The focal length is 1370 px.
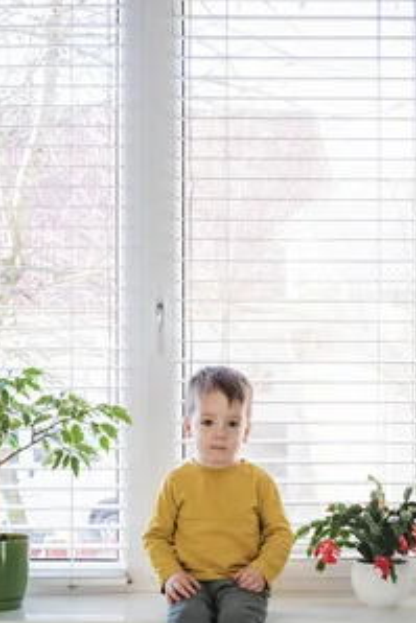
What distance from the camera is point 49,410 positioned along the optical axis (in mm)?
2837

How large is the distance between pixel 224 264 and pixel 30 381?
0.53 metres

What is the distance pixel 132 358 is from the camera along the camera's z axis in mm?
3024

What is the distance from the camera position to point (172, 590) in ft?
8.59

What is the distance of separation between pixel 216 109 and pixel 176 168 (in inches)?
6.1

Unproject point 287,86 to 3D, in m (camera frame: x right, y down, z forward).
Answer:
(0.18, -0.50, 3.05)

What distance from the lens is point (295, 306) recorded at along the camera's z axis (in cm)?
304

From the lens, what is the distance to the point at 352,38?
3046 millimetres

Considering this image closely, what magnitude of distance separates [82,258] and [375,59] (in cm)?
78

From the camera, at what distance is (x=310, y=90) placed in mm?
3050

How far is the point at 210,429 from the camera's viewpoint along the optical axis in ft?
8.99

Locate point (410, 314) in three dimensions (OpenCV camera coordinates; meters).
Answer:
(0.45, 0.01, 3.06)

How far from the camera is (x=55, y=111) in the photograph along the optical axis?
303 centimetres

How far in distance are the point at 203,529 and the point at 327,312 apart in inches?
23.7

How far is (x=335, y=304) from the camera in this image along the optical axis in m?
3.04

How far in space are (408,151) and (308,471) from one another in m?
0.74

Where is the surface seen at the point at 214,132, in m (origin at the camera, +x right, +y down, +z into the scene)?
(0.01, -0.39, 3.04)

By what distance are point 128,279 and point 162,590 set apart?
0.69m
